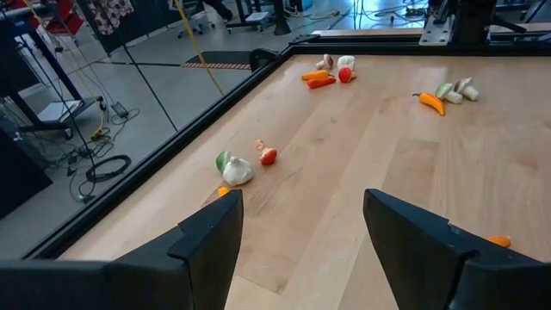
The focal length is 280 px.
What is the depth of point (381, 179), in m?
0.317
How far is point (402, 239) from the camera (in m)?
0.079
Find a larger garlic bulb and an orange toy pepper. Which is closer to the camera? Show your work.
Larger garlic bulb: pixel (238, 172), depth ~ 34.0 cm
Orange toy pepper: pixel (427, 98), depth ~ 40.9 cm
Compare the depths: 34.0 < 40.9
Closer: larger garlic bulb
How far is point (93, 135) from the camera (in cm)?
242.6
